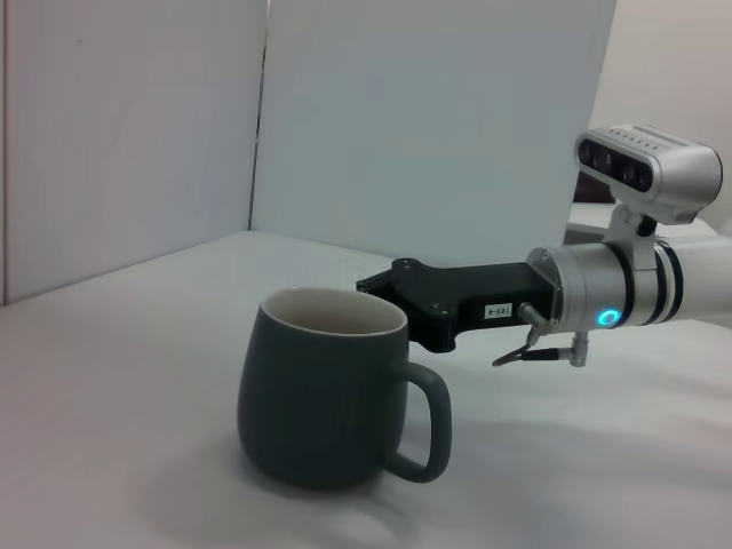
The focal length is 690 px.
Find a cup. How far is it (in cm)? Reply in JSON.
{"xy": [328, 368], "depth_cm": 33.9}
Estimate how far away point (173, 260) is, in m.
0.75
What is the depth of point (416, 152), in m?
0.84
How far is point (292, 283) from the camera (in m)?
0.72
